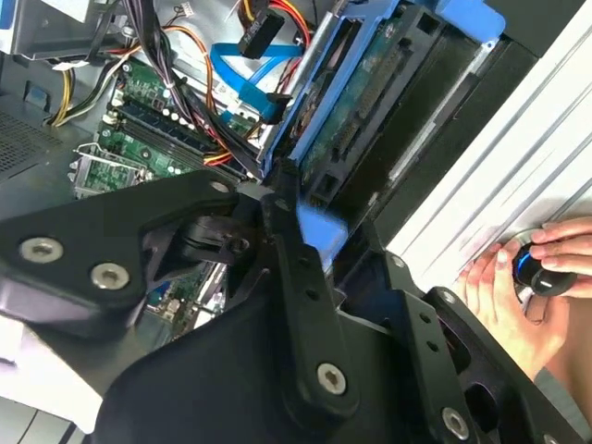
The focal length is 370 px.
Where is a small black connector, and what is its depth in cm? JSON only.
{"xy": [268, 23], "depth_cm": 16.7}
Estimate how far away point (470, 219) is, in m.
0.422
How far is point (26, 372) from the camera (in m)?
0.062
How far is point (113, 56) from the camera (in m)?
0.339
